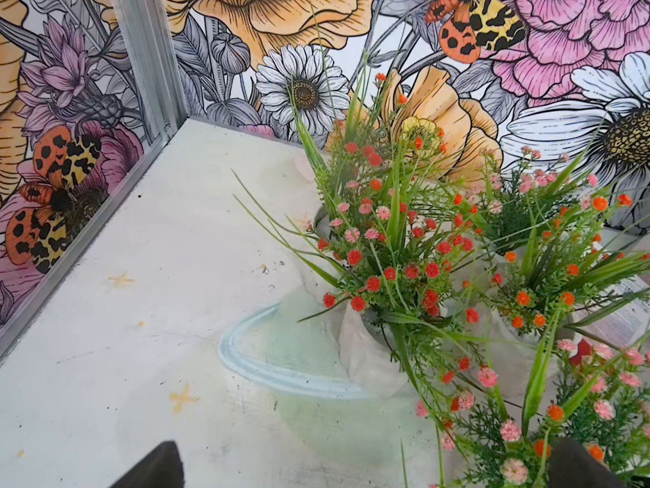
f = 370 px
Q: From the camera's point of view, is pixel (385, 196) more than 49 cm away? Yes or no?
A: no
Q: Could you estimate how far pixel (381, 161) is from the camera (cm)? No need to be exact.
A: About 30 cm.
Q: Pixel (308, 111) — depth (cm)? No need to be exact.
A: About 54 cm from the camera.
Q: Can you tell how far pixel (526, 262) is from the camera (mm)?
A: Roughly 293 mm.
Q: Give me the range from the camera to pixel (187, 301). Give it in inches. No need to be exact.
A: That's 15 in.
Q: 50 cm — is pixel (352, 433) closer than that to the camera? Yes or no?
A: yes
